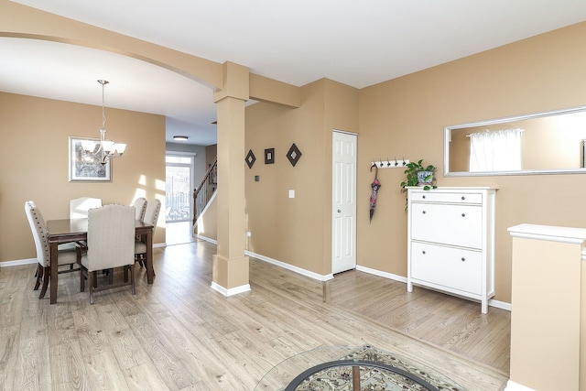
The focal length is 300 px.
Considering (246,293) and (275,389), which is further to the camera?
(246,293)

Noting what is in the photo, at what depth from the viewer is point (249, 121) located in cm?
545

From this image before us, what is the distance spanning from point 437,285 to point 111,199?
18.3ft

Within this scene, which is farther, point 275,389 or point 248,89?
point 248,89

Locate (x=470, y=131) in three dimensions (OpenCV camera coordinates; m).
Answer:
(1.99, -0.72, 3.35)

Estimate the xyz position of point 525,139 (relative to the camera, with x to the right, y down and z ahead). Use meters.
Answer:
(2.30, -0.55, 2.96)

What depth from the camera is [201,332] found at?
2.60 metres

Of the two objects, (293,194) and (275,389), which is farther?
(293,194)

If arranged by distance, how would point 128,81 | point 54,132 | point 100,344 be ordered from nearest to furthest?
point 100,344, point 128,81, point 54,132

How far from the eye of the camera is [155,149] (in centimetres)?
607

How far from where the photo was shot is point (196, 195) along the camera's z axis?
7797mm

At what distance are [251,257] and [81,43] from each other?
384 centimetres

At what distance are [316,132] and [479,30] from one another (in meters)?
2.05

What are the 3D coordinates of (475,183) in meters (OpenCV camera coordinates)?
(2.01, -0.13, 3.29)

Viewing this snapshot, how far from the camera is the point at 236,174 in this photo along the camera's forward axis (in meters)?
3.58

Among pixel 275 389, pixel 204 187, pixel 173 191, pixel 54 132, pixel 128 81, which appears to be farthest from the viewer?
pixel 173 191

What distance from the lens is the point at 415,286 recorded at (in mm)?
3730

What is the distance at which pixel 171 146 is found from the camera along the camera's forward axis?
9.77 meters

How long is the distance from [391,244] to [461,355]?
6.22ft

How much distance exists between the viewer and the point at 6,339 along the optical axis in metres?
2.43

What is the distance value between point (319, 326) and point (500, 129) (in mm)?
2740

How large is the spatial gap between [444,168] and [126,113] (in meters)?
5.58

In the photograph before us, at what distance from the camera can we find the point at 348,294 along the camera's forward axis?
3537 millimetres
